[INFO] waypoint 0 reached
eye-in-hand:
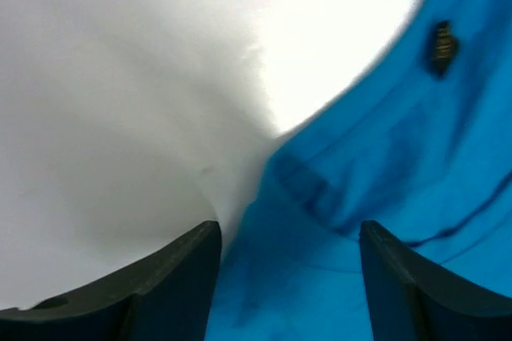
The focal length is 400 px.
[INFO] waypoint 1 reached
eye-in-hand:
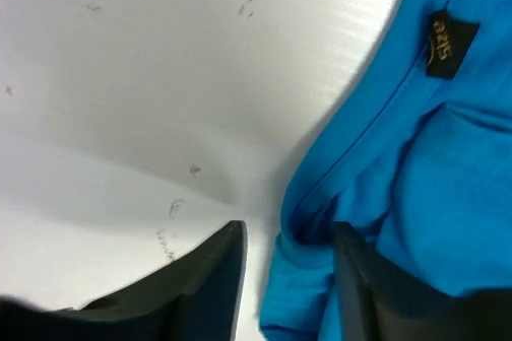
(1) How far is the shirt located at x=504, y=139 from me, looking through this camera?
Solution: about 13.2 centimeters
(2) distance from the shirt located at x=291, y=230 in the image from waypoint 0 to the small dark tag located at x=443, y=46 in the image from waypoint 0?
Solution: about 9.2 centimeters
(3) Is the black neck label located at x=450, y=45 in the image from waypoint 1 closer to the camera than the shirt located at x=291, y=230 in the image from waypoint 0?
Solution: yep
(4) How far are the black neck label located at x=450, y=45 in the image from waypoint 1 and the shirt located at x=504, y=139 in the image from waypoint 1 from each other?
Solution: about 4.2 centimeters
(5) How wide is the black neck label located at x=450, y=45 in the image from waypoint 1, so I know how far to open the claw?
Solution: about 1.2 centimeters
